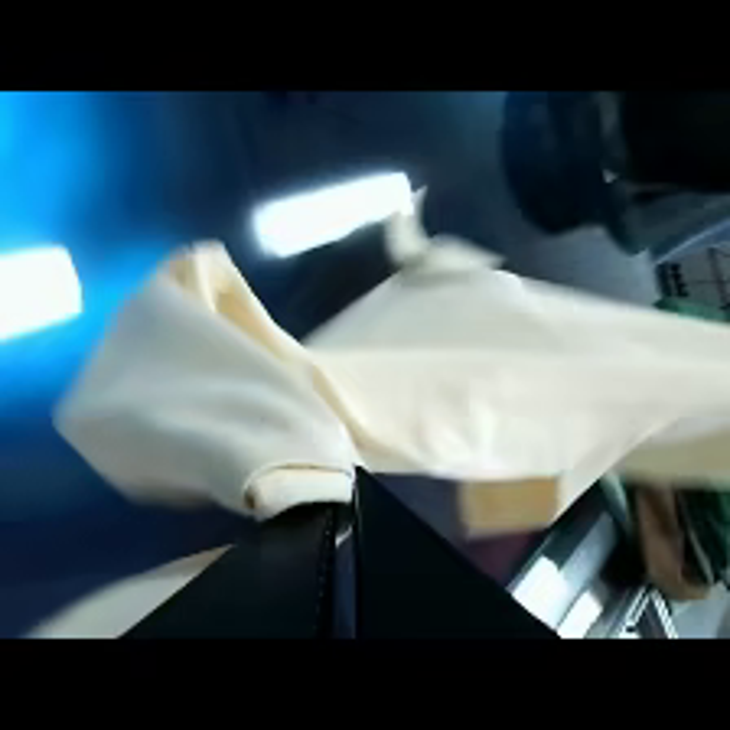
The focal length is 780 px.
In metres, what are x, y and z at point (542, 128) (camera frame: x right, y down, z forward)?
(0.249, -0.306, 0.961)

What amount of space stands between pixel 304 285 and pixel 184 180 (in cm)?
13.0

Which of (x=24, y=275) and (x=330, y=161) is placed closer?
(x=24, y=275)

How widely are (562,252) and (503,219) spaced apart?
0.142 m

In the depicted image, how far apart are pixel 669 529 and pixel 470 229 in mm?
430

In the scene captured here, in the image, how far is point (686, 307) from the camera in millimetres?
967

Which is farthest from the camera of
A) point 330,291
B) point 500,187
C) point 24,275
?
point 500,187

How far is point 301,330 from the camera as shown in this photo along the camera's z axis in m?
0.626

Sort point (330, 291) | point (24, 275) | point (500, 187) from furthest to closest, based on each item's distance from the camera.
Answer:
1. point (500, 187)
2. point (330, 291)
3. point (24, 275)

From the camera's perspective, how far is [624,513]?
0.931m

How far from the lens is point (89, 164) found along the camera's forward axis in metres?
0.508

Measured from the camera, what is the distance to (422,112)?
2.663 feet

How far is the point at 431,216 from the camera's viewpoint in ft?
2.604

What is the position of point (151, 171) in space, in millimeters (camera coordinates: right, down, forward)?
(-130, -143, 541)

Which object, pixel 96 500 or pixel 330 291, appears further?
pixel 330 291

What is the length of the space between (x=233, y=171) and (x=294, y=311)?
11.8 cm

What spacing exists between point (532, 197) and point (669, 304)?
8.35 inches

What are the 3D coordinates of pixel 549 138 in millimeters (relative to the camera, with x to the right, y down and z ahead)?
(258, -296, 966)

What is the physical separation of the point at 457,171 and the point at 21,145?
49.4 centimetres

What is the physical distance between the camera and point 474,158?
0.875 metres

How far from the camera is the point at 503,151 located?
3.046ft

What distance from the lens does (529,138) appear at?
0.953m

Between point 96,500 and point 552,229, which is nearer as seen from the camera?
point 96,500
